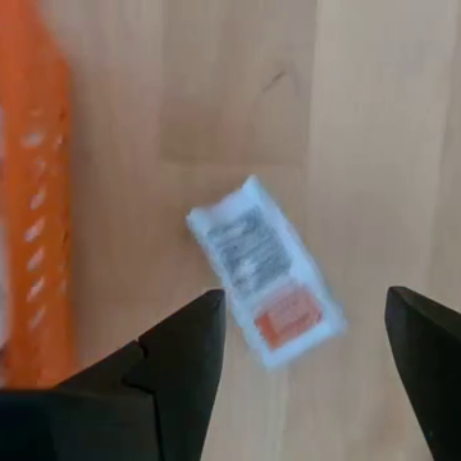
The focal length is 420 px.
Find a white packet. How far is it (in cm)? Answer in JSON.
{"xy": [265, 273], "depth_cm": 13.9}
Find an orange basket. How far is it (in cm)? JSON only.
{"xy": [26, 154], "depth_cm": 8.3}
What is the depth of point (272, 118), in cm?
13.3
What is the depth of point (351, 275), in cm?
14.3
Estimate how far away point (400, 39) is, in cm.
13.3
